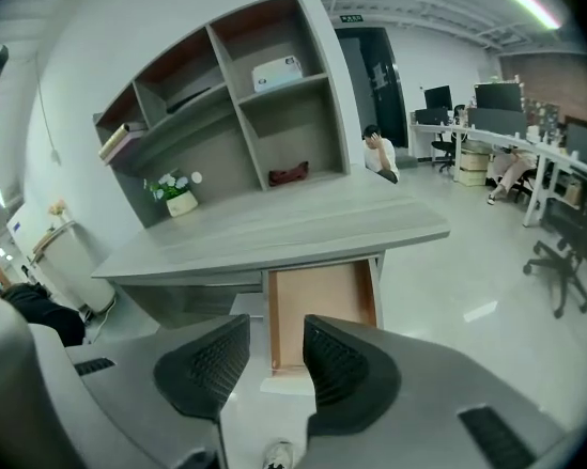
which of the spot at pixel (313, 130) and the spot at pixel (149, 280) does the camera see from farther away spot at pixel (313, 130)
what is distance of the desk located at (258, 239) to the camera
[millimeters] Leave out the unit. 254
Is the spot at pixel (389, 135) more than 5000 millimetres from where the picture was taken? Answer yes or no. No.
camera to the spot at pixel (295, 194) distance pls
[millimeters] Leave out the unit. 389
What is the distance between the camera and the spot at pixel (135, 223) in millimeters? Leave out the unit. 574
